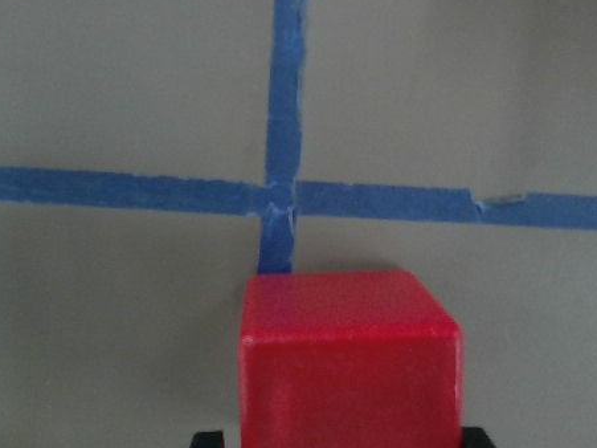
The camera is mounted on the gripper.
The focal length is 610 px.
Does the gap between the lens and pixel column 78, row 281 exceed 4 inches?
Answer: Yes.
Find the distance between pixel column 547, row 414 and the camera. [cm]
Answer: Approximately 19.0 centimetres.
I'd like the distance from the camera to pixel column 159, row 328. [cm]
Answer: Approximately 18.0 centimetres.
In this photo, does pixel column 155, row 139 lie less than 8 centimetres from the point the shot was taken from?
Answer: No.
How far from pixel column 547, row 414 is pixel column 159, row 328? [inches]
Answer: Approximately 4.8 inches.
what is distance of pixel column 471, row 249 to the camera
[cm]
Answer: Approximately 18.0 centimetres.
